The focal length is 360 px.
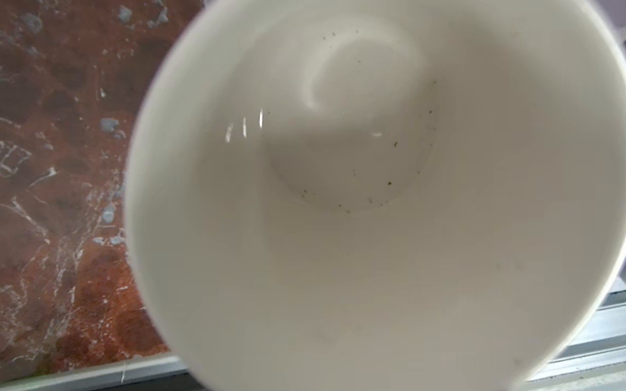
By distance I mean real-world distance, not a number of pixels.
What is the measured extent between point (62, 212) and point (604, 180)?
180 mm

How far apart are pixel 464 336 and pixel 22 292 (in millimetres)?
182

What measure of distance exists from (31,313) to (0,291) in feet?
0.048

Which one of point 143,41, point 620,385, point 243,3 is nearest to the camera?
point 243,3

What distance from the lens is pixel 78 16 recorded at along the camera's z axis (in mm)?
129

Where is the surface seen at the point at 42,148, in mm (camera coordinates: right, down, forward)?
(-100, -17, 147)

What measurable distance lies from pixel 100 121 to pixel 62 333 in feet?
0.321

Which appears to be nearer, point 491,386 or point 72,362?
point 491,386

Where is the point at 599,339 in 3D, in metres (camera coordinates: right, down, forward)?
(0.160, 0.075, 0.186)

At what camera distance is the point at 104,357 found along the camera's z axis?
18.6cm

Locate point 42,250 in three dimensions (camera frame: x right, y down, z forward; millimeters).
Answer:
(-109, 20, 164)

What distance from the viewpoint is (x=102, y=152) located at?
148mm

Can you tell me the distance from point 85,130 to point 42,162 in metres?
0.021

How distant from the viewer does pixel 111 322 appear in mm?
179

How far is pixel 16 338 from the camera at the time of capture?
181mm

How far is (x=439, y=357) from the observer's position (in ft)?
0.263

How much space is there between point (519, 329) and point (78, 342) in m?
0.189

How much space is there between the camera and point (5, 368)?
188mm

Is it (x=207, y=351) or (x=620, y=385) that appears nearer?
(x=207, y=351)

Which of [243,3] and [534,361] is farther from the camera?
[534,361]

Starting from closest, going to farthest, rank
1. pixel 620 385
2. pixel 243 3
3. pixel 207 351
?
pixel 243 3 < pixel 207 351 < pixel 620 385

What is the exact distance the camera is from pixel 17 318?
0.177m

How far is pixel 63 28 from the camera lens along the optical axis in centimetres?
13.1
